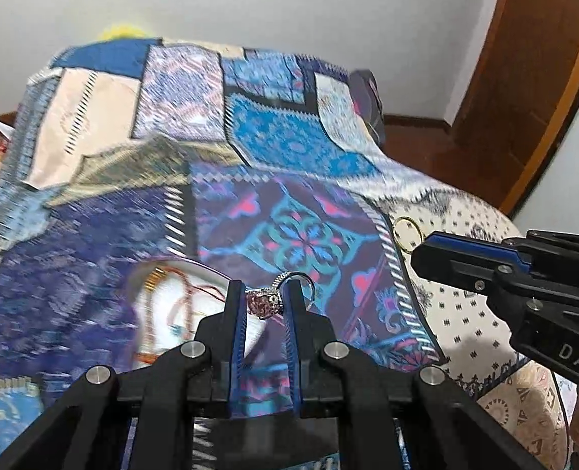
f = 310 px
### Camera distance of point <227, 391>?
71 mm

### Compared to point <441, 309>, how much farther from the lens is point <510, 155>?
1220 mm

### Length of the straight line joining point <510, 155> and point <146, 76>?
1928 mm

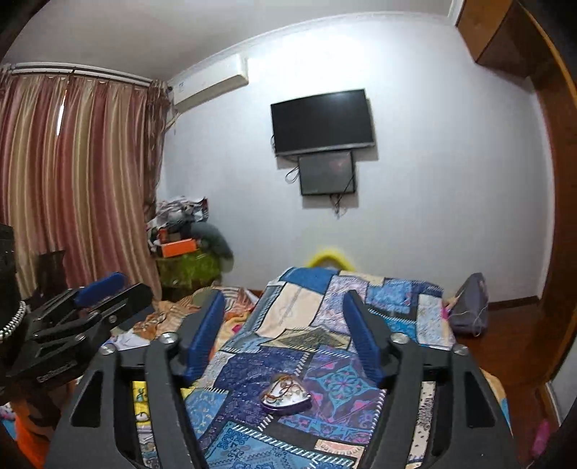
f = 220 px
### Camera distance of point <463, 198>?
1171 mm

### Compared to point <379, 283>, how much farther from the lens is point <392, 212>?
526 mm

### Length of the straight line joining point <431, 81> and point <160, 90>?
2626 mm

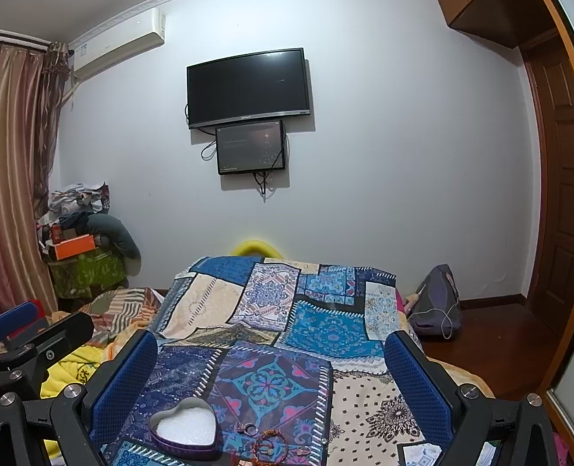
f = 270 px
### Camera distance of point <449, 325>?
1238 mm

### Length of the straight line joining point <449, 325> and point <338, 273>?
870 mm

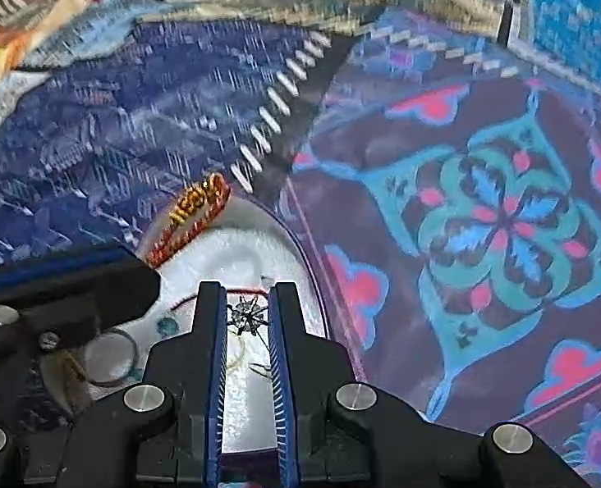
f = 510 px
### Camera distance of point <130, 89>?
243 mm

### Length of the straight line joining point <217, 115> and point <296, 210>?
62 mm

